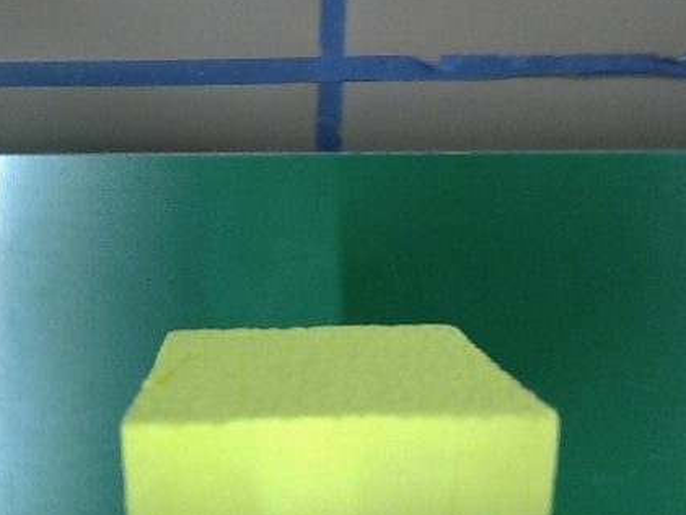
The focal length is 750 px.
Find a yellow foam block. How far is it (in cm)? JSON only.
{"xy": [341, 484], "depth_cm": 11.0}
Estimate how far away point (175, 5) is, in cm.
29.4
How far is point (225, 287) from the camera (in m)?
0.228
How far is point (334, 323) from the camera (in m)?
0.226
